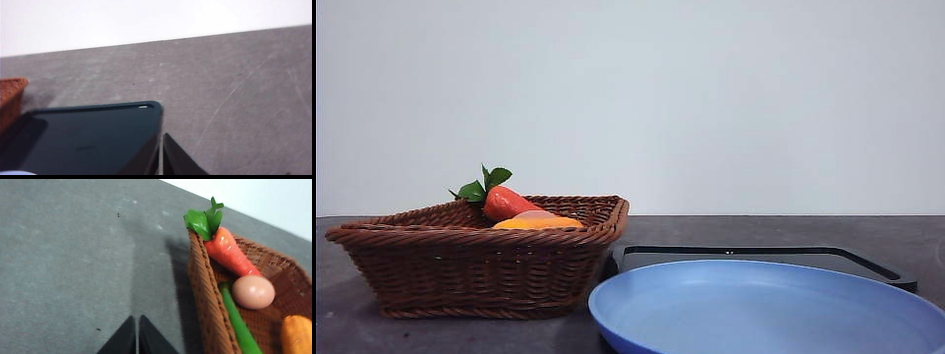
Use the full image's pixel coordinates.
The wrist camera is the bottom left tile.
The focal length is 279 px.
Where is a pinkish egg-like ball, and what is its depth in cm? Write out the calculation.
Pixel: (254, 291)
Endpoints: (253, 275), (253, 309)
Size in pixels = 309 - 275 = 34 px
Real size ≈ 4.4 cm
Depth = focal length × real size / size in pixels = 279 × 4.4 / 34 = 36.1 cm
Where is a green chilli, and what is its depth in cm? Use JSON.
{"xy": [243, 332], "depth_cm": 28.3}
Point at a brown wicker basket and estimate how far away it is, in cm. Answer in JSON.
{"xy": [211, 311], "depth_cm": 26.5}
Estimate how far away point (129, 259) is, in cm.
39.4
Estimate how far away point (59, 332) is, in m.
0.256
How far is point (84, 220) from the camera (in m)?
0.433
